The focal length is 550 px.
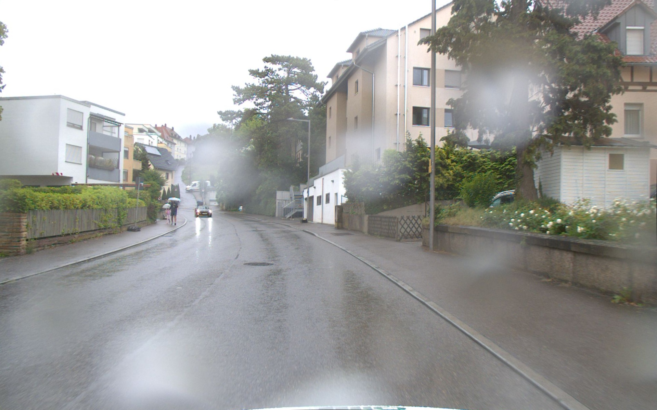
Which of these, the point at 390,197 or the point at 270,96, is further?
the point at 270,96

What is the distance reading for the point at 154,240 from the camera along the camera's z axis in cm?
2383

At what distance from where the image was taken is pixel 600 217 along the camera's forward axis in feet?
30.7

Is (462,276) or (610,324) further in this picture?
(462,276)

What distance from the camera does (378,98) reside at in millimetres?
42281

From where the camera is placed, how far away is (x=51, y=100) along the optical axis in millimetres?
44324

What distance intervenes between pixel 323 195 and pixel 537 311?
1394 inches

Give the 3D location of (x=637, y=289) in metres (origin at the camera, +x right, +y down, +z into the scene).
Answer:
(4.33, 1.20, 7.89)

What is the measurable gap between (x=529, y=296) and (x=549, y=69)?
801cm

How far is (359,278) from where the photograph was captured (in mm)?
11653

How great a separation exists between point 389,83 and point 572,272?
32000mm

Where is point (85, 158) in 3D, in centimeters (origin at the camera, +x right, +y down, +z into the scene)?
(-2104, -347, 4675)

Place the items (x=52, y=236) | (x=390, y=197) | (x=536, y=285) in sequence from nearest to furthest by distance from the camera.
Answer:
(x=536, y=285) < (x=52, y=236) < (x=390, y=197)

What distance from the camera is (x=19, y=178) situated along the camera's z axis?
1797 inches

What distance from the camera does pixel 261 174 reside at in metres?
65.3

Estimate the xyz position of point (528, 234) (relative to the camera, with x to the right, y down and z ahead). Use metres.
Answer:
(3.95, 0.63, 11.21)

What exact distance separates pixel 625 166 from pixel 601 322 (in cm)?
971

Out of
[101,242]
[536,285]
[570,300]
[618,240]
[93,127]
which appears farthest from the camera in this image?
[93,127]

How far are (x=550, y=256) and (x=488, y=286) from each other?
1507 mm

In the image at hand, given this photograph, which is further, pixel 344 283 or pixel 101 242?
pixel 101 242

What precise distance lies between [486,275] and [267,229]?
81.8ft

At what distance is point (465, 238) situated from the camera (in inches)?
596

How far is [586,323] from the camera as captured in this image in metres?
6.81
